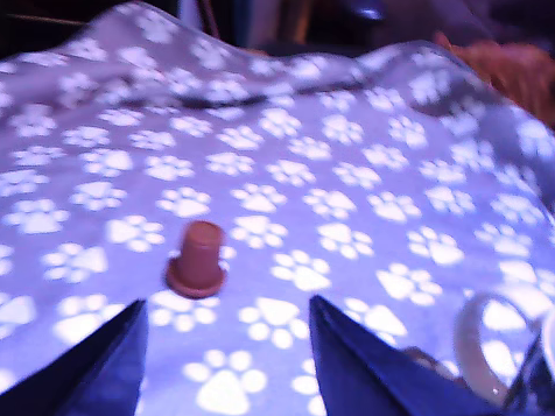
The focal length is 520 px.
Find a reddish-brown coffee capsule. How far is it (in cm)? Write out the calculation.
Location: (195, 275)
Endpoints: (184, 295), (219, 226)
Size in pixels = √((219 - 184)² + (295 - 226)²) = 77 px
Real size ≈ 3.8 cm
Depth = focal length × real size / size in pixels = 520 × 3.8 / 77 = 25.7 cm
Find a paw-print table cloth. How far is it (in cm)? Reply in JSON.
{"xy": [23, 204], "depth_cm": 31.4}
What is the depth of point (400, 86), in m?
0.468
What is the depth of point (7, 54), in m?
0.485
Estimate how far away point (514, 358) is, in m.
0.249
